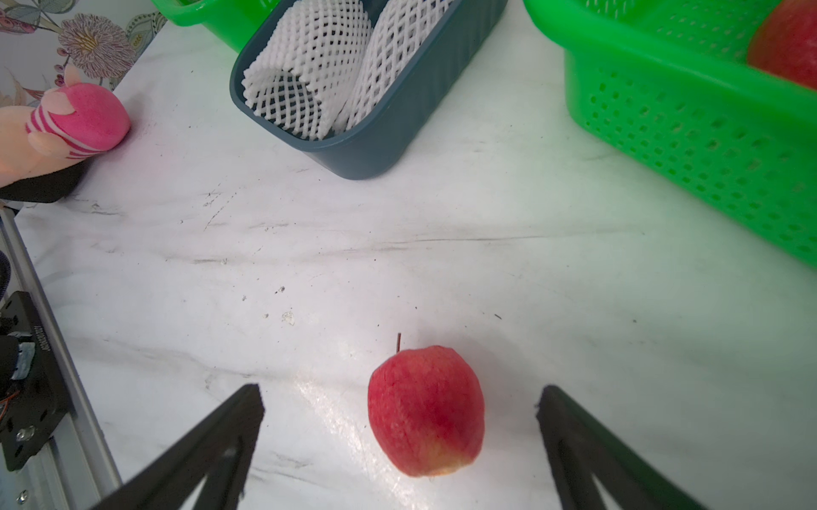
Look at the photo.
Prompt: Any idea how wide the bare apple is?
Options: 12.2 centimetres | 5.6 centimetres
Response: 5.6 centimetres

